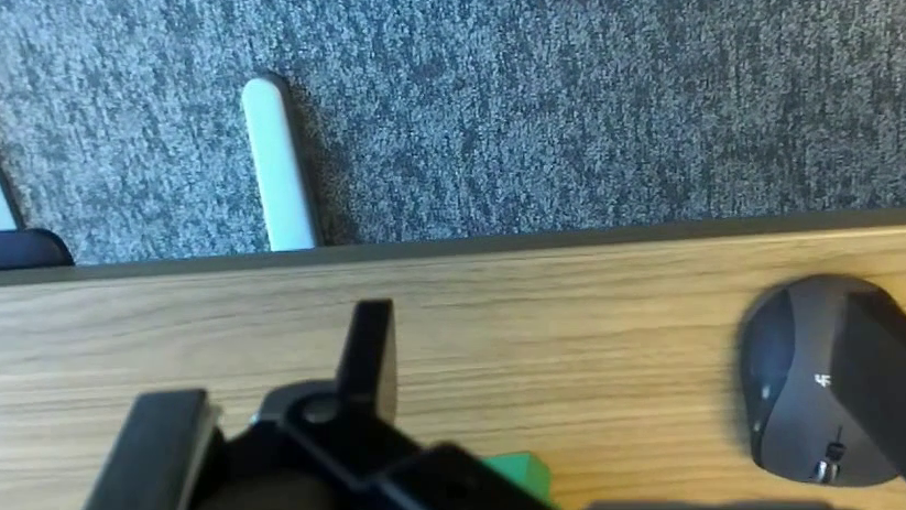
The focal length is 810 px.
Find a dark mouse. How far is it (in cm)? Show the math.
Pixel: (812, 448)
Opposite edges: (804, 279), (823, 483)
Apparent size = sqrt((823 - 804)^2 + (483 - 279)^2) = 205 px
Real size: about 8.3 cm
Depth = focal length * real size / apparent size = 810 * 8.3 / 205 = 32.8 cm
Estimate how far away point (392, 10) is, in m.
1.088
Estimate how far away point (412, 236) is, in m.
1.230
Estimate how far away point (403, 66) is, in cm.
112.0
